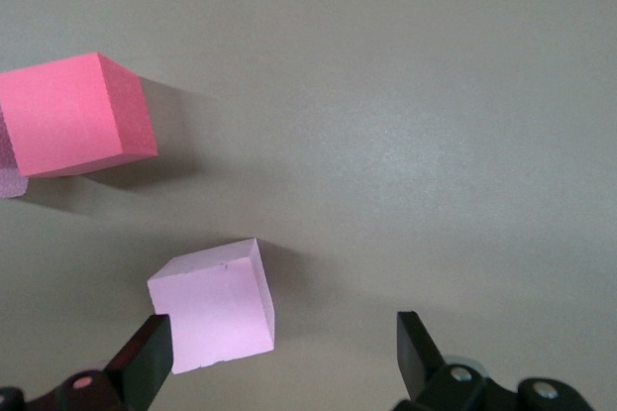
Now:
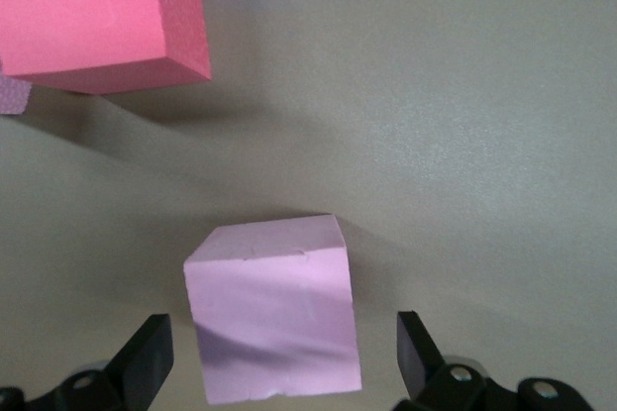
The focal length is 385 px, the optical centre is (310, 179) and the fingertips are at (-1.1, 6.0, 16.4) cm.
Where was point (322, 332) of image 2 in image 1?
[241, 314]
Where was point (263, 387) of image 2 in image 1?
[209, 357]
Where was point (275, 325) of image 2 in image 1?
[211, 314]
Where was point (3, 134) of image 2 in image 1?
[10, 210]
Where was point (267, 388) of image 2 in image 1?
[212, 358]
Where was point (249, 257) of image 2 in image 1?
[188, 271]
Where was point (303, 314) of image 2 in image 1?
[228, 304]
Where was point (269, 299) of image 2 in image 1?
[205, 297]
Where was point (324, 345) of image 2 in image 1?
[244, 323]
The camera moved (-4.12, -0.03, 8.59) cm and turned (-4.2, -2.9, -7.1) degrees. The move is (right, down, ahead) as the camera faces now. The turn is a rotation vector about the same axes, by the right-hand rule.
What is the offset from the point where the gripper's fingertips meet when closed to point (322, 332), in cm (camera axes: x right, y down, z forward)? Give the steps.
In image 1: (241, 314)
Lens distortion: small
With the camera's turn undone = (241, 314) rotated by (4.2, 2.9, 7.1) degrees = (248, 274)
Shift in x = 248 − 322 = -74 px
Pixels from centre = 248 − 310 = -62 px
Depth = (focal length × move right − pixels from centre × move ahead) / shift = (385 × (-4.12) − (-62) × 8.59) / (-74) = (-1586.2 − (-532.58)) / (-74) = -1053.62 / (-74) = 14.2 cm
Right of the camera = (x − centre x) × depth / focal length = (322 − 310) × 14.2 / 385 = 0.4 cm
Down from the camera = (y − centre y) × depth / focal length = (332 − 179) × 14.2 / 385 = 5.6 cm
Offset = (right, down, depth) − fingertips = (0.4, 5.6, 14.2) − (-1.1, 6.0, 16.4) = (1.5, -0.4, -2.2) cm
Would closing now pinch that exact spot? yes
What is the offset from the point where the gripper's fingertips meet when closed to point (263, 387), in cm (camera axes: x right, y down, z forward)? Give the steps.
In image 1: (209, 357)
Lens distortion: small
With the camera's turn undone = (209, 357) rotated by (4.2, 2.9, 7.1) degrees = (214, 310)
Shift in y = 310 − 387 = -77 px
Pixels from centre = 310 − 179 = 131 px
Depth = (focal length × move down − pixels from centre × move ahead) / shift = (385 × (-0.03) − 131 × 8.59) / (-77) = (-11.55 − 1125.29) / (-77) = -1136.84 / (-77) = 14.8 cm
Right of the camera = (x − centre x) × depth / focal length = (263 − 310) × 14.8 / 385 = -1.8 cm
Down from the camera = (y − centre y) × depth / focal length = (387 − 179) × 14.8 / 385 = 8.0 cm
Offset = (right, down, depth) − fingertips = (-1.8, 8.0, 14.8) − (-1.1, 6.0, 16.4) = (-0.7, 2.0, -1.6) cm
Would closing now pinch that exact spot? no
